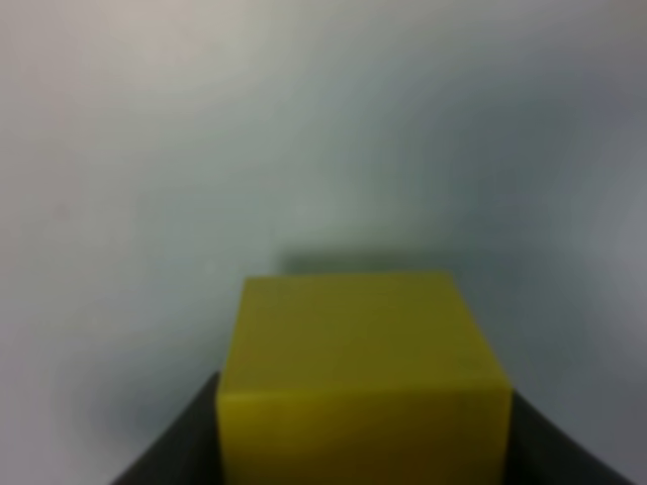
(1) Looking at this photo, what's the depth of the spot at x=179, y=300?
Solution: Roughly 14.6 cm from the viewpoint.
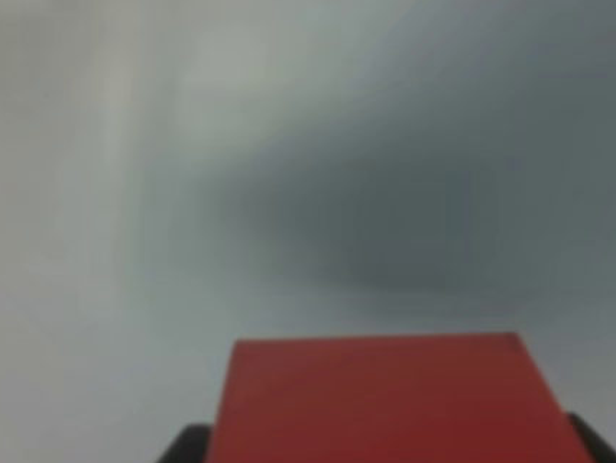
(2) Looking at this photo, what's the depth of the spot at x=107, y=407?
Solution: Roughly 19.6 cm from the viewpoint.
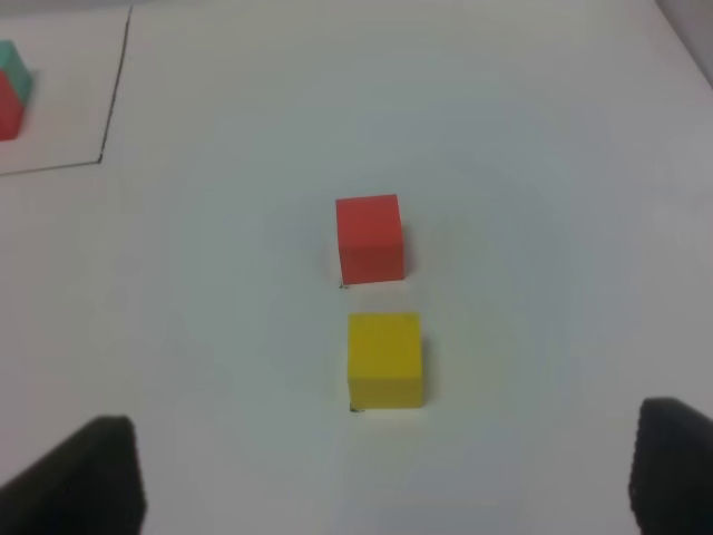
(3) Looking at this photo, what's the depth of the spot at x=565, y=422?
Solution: Roughly 36.8 cm from the viewpoint.
